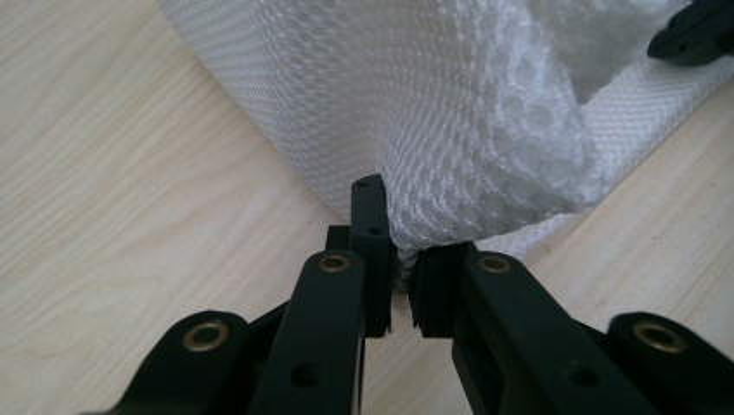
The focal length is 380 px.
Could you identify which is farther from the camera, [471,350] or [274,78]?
[274,78]

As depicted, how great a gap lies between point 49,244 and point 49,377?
6.0 centimetres

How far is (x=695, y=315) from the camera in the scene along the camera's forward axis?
14.2cm

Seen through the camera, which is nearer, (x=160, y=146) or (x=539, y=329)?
(x=539, y=329)

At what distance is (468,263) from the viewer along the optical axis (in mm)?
76

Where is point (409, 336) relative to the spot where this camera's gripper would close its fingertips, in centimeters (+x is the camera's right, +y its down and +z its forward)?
(0.7, 4.9, 3.8)

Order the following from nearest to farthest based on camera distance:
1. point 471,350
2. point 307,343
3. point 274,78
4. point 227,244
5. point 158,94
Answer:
point 307,343
point 471,350
point 274,78
point 227,244
point 158,94

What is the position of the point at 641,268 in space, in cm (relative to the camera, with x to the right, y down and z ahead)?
(10.9, 2.4, 14.9)

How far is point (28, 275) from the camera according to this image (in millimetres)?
173

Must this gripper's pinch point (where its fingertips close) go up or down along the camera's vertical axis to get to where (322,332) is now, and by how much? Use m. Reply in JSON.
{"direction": "down", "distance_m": 0.017}

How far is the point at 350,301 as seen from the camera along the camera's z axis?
64mm

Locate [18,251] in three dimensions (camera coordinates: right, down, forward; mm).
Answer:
(-166, 21, 177)

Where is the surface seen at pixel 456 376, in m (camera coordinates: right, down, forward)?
(0.034, 0.065, 0.144)

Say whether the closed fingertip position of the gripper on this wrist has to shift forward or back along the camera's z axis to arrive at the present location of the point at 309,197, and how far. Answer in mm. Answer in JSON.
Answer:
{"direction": "forward", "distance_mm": 60}

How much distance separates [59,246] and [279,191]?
10.8 centimetres

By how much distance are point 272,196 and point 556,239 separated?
0.409ft

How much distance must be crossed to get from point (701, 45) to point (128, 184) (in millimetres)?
254

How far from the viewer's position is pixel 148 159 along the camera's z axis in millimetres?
185

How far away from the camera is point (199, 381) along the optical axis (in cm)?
5.1

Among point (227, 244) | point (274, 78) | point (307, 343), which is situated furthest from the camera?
point (227, 244)

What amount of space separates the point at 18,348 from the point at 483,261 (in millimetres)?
204

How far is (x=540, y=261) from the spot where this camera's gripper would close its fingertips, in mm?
76

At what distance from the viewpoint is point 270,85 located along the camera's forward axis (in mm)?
143

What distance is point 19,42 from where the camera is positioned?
8.49 inches

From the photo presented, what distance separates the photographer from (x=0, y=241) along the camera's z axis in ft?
0.59

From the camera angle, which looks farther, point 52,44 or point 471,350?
point 52,44

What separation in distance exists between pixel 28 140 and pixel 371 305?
21.8 cm
